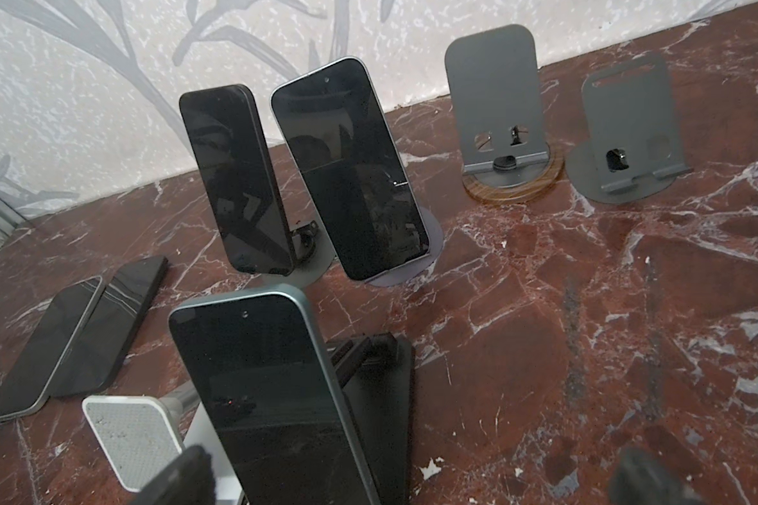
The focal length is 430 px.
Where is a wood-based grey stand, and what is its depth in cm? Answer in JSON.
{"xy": [495, 98], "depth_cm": 34.3}
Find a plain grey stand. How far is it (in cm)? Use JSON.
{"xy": [631, 117], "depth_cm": 31.4}
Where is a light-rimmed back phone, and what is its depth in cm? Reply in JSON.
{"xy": [347, 172], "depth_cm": 31.4}
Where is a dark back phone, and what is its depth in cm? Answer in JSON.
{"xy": [235, 185], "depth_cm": 35.1}
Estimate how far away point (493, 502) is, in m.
0.240
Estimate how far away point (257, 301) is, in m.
0.186
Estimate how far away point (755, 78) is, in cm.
38.1
